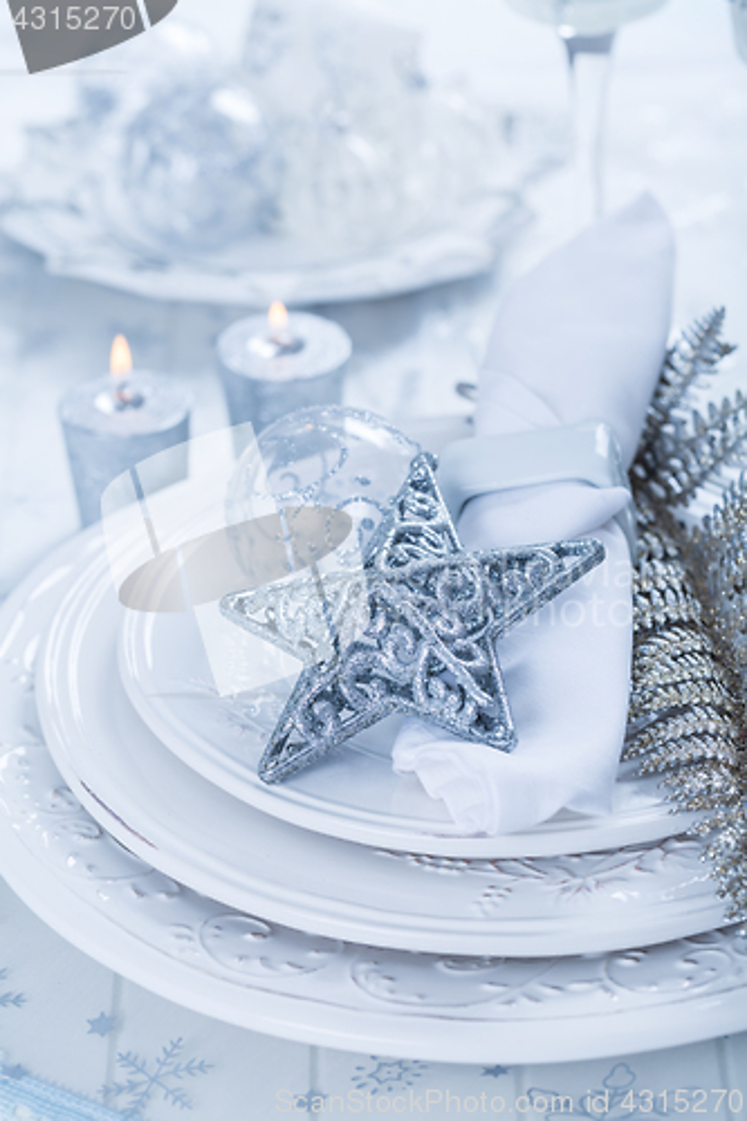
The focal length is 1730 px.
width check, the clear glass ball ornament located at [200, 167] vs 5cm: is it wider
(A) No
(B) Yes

B

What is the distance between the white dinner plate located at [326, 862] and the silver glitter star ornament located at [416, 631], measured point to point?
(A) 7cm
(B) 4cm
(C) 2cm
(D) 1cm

A

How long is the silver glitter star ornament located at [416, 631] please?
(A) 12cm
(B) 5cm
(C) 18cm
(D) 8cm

A

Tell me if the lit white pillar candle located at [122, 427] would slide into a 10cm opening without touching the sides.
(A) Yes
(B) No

A

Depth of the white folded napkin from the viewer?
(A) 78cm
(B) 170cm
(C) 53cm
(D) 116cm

C

